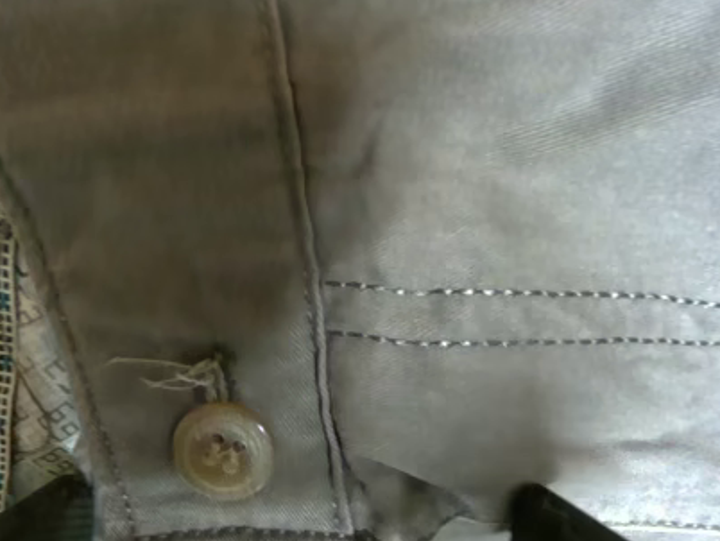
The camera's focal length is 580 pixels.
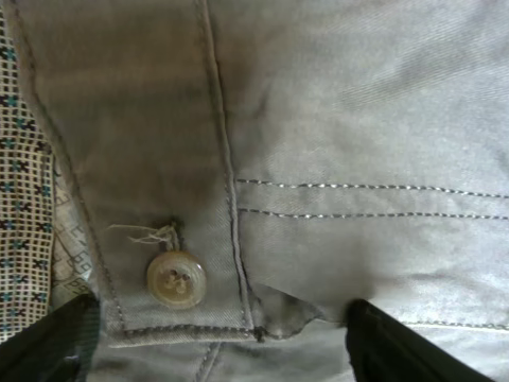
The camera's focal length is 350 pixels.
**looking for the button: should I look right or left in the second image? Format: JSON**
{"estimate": "left"}

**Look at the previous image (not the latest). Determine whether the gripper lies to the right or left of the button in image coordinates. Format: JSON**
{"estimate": "right"}

